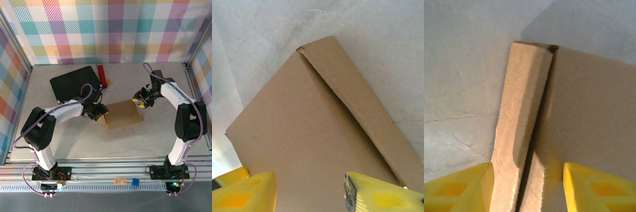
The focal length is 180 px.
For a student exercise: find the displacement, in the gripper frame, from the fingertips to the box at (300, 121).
Left by 0.007 m, then up by 0.003 m, then forward by 0.057 m
